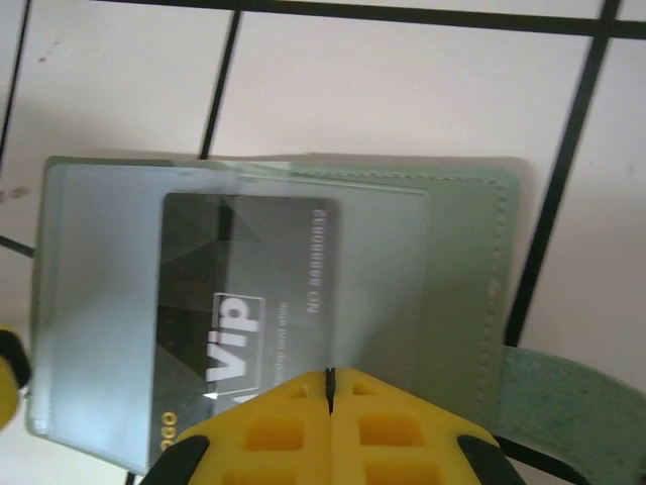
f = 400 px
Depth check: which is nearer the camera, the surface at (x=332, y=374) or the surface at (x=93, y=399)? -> the surface at (x=332, y=374)
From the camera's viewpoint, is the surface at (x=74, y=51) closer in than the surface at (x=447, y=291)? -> no
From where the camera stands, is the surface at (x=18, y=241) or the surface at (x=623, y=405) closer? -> the surface at (x=623, y=405)
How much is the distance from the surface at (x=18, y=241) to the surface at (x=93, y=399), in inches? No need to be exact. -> approximately 3 in
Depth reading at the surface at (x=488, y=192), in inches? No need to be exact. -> approximately 4 in
